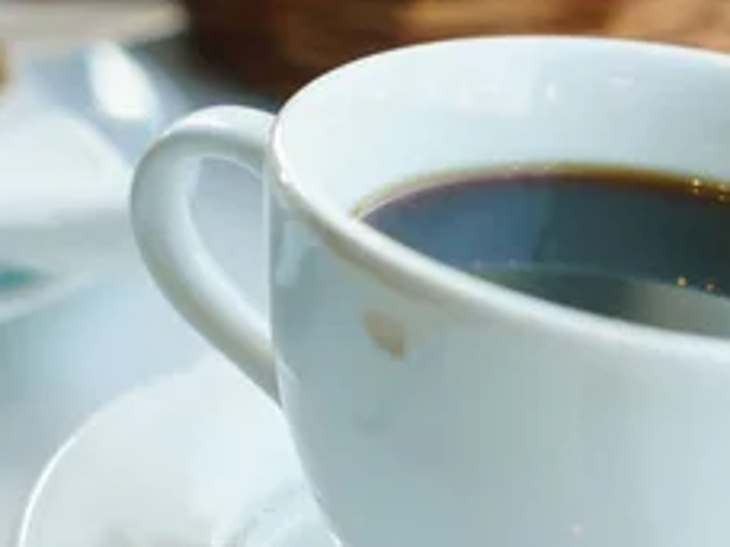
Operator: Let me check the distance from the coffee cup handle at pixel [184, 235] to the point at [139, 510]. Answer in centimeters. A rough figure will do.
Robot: Approximately 4 centimetres.
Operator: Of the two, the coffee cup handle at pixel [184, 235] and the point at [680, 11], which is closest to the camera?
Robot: The coffee cup handle at pixel [184, 235].
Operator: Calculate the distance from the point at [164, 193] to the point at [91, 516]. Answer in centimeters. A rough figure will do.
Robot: Approximately 5 centimetres.
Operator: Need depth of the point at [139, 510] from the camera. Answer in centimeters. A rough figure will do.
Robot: Approximately 42 centimetres.
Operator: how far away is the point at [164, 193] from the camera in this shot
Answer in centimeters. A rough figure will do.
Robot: Approximately 42 centimetres.
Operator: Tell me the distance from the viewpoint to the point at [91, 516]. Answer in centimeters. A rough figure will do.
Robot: Approximately 42 centimetres.
